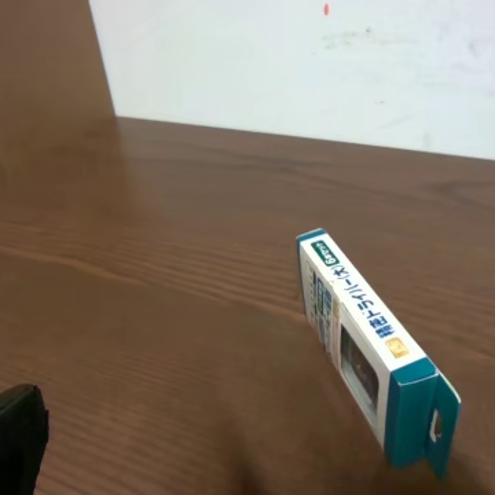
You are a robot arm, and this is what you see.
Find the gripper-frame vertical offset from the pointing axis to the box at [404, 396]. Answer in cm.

8.2 centimetres down

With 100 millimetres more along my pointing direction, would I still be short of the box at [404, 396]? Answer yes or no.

No

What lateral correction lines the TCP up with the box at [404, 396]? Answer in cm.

5.0 centimetres right

